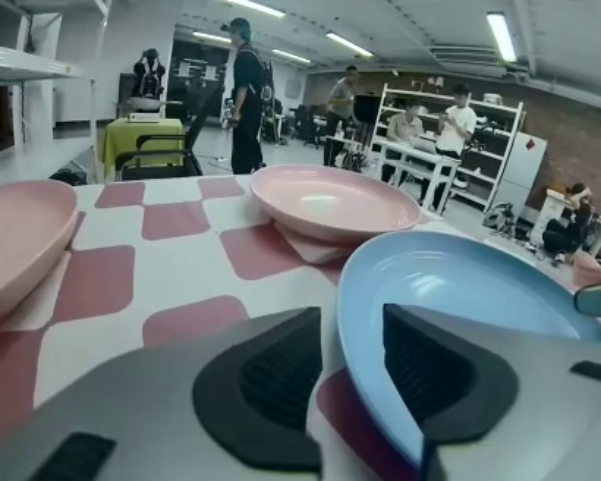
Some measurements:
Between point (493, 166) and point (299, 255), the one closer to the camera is point (299, 255).
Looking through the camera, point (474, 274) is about 198 mm away.
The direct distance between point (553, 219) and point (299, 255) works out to 3651 mm.
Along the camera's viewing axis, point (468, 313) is 158 mm out.
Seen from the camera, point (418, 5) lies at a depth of 1698 mm.
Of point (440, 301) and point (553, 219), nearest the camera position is point (440, 301).
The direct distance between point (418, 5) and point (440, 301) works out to 3881 mm.
